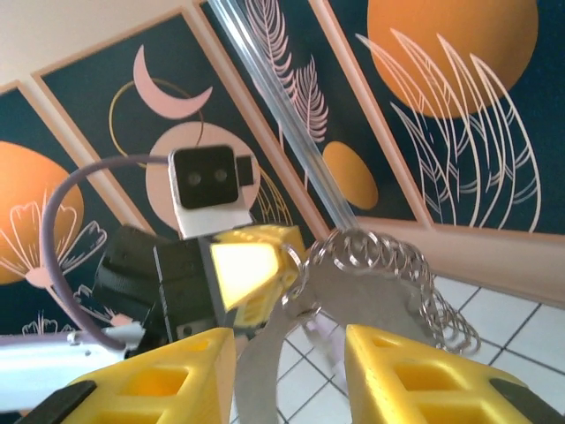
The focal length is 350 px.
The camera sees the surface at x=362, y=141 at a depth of 68.8 centimetres.
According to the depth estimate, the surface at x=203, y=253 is 19.3 centimetres from the camera.
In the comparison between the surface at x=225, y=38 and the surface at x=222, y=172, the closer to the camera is the surface at x=222, y=172.
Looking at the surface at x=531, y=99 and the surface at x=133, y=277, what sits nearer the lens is the surface at x=133, y=277.
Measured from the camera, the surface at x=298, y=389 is 63.7 centimetres away.
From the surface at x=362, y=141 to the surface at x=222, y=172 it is 50.5 centimetres.
